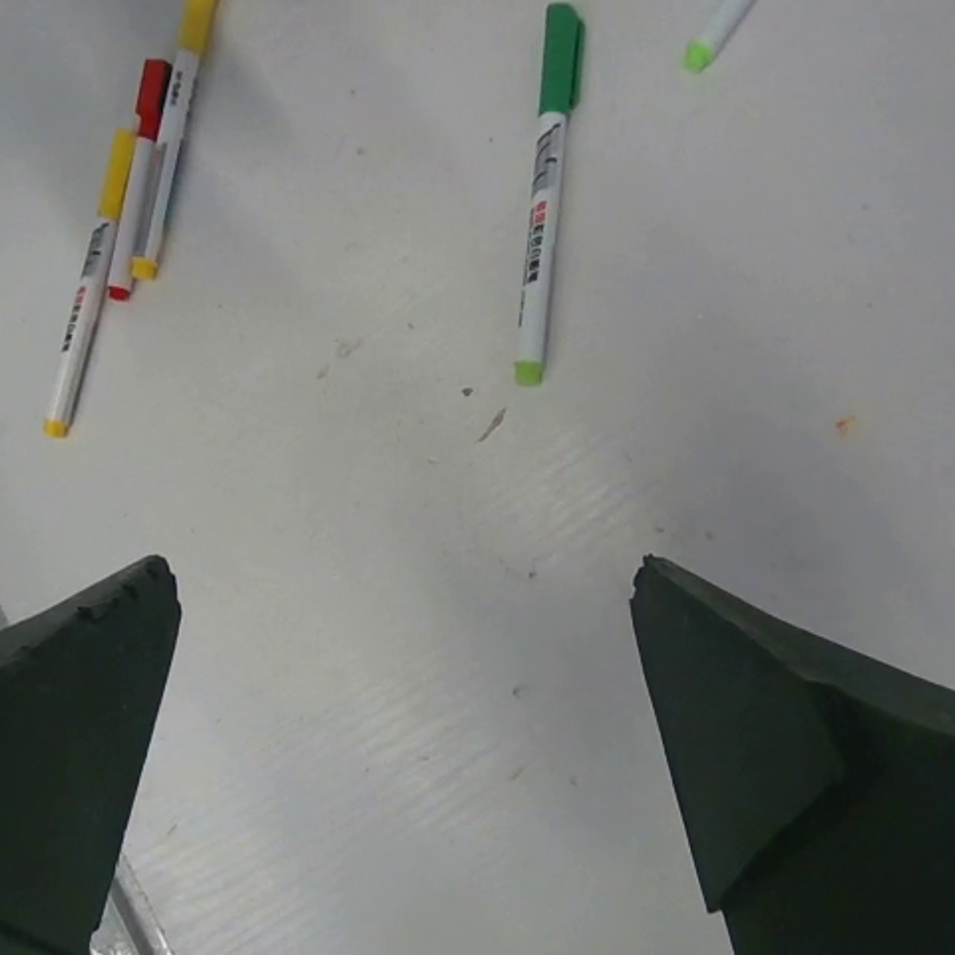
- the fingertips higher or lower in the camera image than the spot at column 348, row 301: lower
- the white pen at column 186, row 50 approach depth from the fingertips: 27.3 centimetres
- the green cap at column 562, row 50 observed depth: 28.3 centimetres
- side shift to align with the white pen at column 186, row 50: 9.7 centimetres left
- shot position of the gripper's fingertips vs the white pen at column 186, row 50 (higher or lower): lower
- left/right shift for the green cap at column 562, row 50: 5.6 centimetres right
